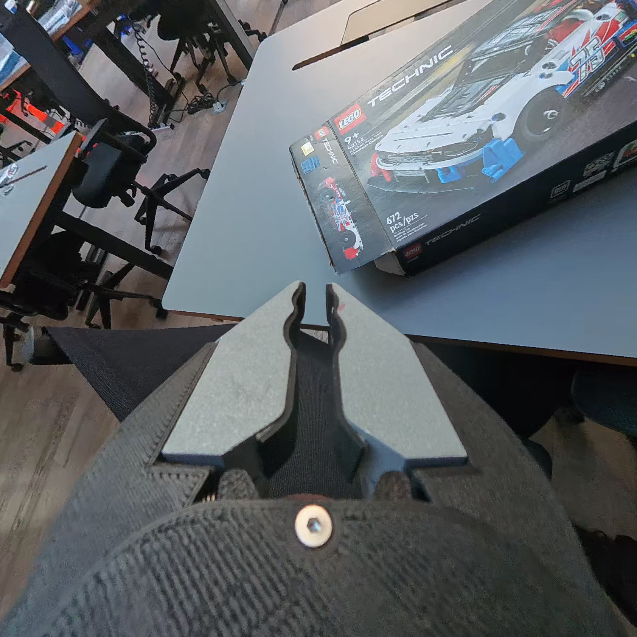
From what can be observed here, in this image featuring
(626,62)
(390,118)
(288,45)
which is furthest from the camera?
(288,45)

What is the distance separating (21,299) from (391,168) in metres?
1.830

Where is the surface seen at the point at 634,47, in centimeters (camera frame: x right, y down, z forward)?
(29.5, -25.4, 28.2)

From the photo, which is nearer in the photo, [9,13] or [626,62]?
[626,62]

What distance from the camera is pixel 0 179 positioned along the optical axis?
5.648 ft

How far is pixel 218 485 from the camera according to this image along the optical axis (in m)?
0.061

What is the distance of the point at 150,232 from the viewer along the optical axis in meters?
2.046

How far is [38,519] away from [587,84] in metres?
2.829

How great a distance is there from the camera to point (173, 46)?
123.58 inches

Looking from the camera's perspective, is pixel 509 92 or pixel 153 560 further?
pixel 509 92

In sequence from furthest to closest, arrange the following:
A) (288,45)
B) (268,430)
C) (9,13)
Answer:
(9,13), (288,45), (268,430)

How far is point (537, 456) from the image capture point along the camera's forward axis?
342 mm

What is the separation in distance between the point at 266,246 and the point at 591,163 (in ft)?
1.387

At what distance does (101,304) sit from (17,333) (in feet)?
5.195

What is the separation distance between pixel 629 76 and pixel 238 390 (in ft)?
1.424

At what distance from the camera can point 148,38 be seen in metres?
3.360

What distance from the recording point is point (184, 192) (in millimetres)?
2209

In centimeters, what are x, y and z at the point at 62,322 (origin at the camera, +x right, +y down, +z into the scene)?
(-203.4, 2.8, 240.4)

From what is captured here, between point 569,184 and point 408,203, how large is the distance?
156 mm

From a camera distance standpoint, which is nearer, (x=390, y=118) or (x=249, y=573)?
(x=249, y=573)

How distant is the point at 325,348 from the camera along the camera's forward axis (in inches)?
17.57

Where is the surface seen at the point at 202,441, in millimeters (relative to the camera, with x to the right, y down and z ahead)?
(-25, 27, 67)

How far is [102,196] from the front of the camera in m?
1.639
